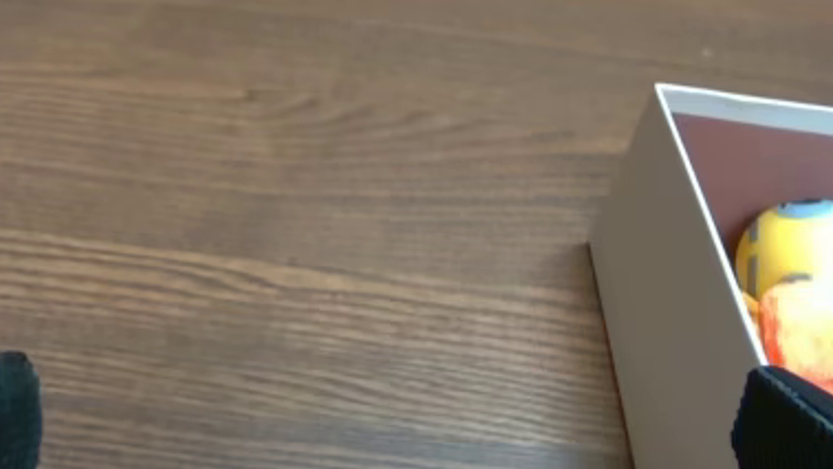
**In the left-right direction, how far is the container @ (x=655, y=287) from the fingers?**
93 millimetres to the right

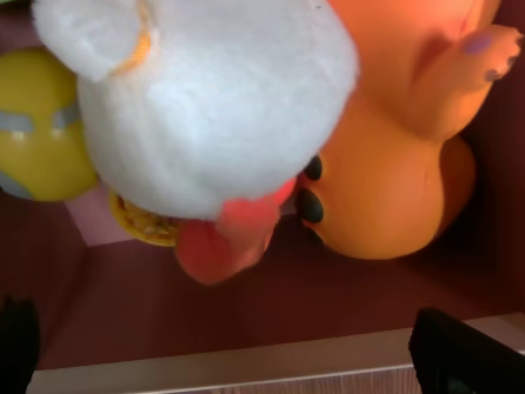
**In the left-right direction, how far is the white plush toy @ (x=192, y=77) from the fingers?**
7 millimetres to the left

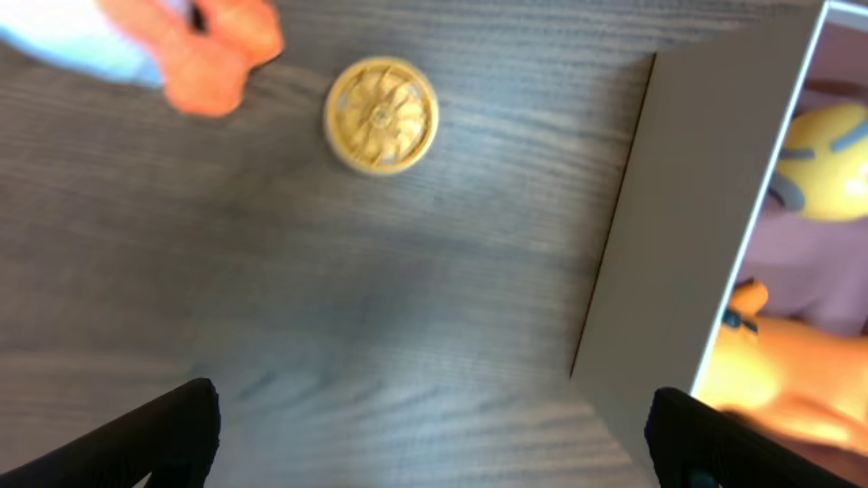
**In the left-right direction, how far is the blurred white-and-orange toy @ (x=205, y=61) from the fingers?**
86 millimetres to the left

